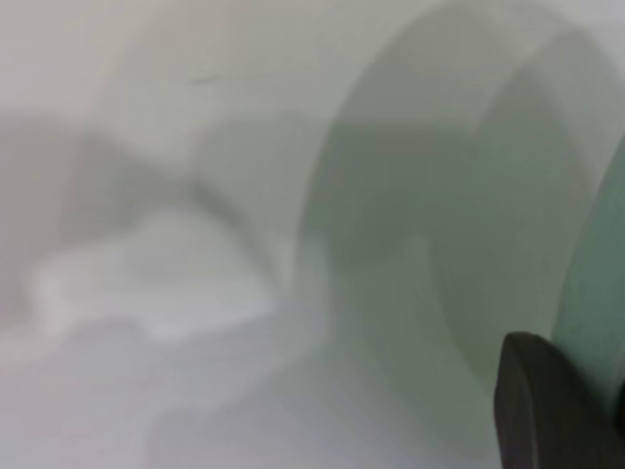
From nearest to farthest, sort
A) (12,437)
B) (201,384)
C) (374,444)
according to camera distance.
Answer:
(12,437)
(201,384)
(374,444)

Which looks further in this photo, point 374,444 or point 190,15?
point 374,444

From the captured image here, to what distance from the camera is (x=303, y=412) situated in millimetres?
156

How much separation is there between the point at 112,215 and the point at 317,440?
0.258ft

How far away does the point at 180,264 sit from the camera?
0.448 feet

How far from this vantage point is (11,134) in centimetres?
11.2

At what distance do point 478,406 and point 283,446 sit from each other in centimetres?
6.9

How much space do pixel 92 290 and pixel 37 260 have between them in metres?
0.012

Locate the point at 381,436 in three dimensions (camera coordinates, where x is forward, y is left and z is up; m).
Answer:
(0.169, -0.018, -0.055)

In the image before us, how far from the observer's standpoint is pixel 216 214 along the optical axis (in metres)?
0.141

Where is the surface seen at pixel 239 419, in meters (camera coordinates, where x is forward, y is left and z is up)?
(0.146, 0.019, -0.043)

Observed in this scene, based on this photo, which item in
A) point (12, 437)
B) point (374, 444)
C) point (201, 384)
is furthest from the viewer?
point (374, 444)

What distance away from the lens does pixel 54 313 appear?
0.401 ft

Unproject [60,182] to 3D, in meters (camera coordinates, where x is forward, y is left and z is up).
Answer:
(0.118, 0.051, 0.012)

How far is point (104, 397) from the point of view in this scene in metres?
0.128

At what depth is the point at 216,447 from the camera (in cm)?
14.3

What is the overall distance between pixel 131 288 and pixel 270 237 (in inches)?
1.38

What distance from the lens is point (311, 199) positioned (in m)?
0.150

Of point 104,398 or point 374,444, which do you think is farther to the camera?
point 374,444

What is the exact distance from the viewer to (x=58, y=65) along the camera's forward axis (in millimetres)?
116

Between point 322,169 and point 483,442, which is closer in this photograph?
point 322,169

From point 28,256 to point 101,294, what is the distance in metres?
0.016
